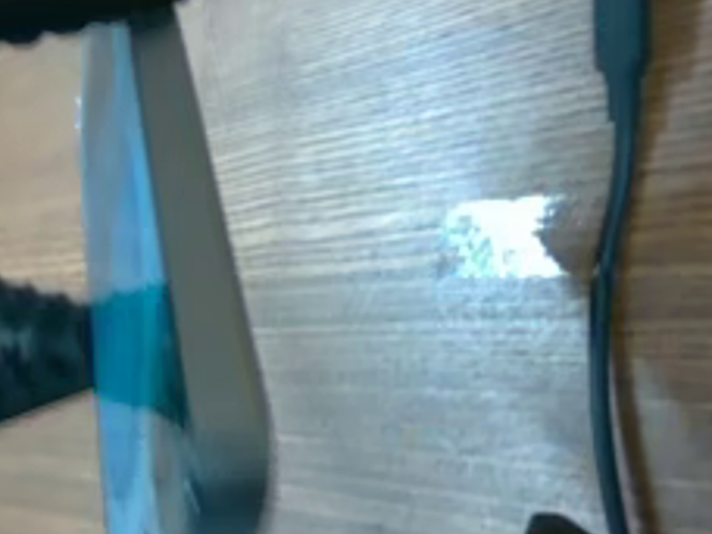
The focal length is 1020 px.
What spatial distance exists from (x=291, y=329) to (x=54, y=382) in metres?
0.129

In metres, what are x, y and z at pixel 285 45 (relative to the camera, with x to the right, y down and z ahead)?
(-0.022, -0.068, 0.310)

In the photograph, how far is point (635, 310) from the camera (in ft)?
0.731

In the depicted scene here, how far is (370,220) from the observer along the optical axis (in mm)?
277

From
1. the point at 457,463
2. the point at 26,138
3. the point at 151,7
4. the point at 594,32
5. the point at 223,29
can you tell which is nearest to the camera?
the point at 151,7

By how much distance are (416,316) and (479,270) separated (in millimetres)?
22

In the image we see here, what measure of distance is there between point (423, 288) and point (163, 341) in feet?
0.528

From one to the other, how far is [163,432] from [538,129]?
16.0 cm

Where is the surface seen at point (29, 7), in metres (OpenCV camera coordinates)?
(-0.040, -0.032, 0.119)

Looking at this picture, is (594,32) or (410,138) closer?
(594,32)

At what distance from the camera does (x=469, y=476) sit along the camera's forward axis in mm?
246

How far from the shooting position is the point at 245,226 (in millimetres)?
313

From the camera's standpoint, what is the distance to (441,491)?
25.1 centimetres

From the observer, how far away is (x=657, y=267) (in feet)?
0.723

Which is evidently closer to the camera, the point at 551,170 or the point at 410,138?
the point at 551,170

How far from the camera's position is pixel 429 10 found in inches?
10.66

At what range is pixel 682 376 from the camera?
0.215 metres

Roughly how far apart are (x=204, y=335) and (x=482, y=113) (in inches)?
6.68

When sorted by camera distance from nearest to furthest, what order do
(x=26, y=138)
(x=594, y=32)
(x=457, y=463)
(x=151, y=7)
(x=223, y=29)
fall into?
(x=151, y=7), (x=594, y=32), (x=457, y=463), (x=223, y=29), (x=26, y=138)

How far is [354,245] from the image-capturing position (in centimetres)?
28.0

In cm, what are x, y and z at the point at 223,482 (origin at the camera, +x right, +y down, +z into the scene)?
(-1.2, 1.9, 8.9)

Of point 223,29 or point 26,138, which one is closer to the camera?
point 223,29

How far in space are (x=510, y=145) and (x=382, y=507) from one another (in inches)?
3.73
